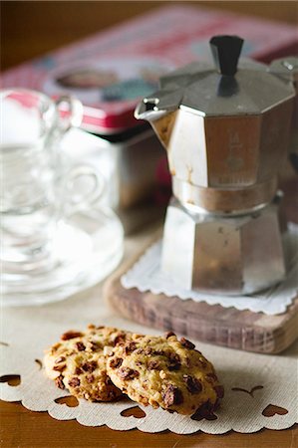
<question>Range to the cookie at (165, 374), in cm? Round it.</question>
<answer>81 centimeters.</answer>
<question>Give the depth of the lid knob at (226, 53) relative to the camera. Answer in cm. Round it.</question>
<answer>88 centimeters.</answer>
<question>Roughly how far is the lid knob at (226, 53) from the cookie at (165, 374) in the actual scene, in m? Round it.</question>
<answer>0.20 meters.</answer>
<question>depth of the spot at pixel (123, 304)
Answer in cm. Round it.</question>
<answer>91 centimeters.</answer>
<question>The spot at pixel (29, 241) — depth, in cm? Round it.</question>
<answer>99 centimeters.</answer>
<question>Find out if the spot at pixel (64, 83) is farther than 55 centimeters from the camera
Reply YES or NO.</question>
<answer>YES.</answer>
